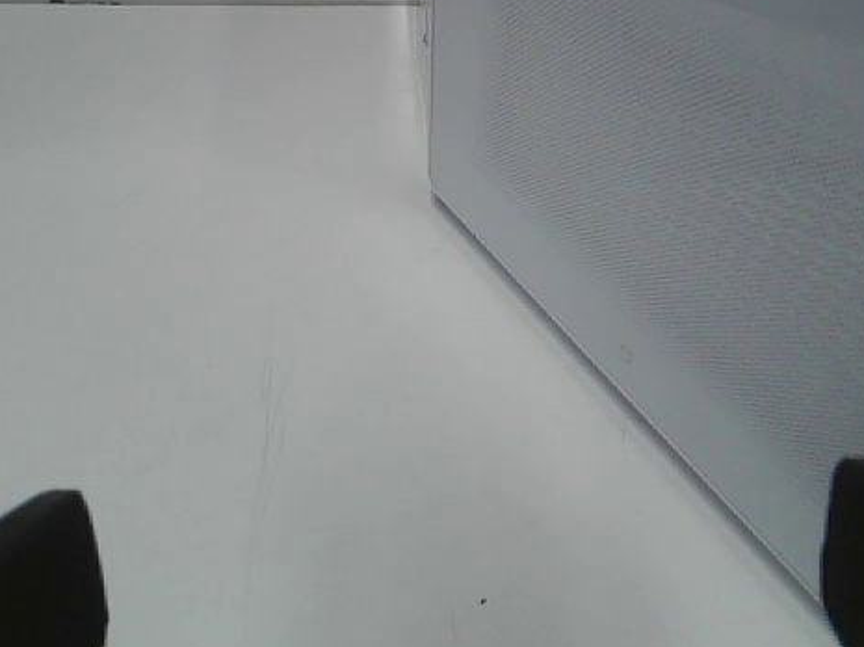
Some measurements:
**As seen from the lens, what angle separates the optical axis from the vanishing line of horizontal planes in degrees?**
48°.

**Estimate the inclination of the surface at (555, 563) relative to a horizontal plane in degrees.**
0°.

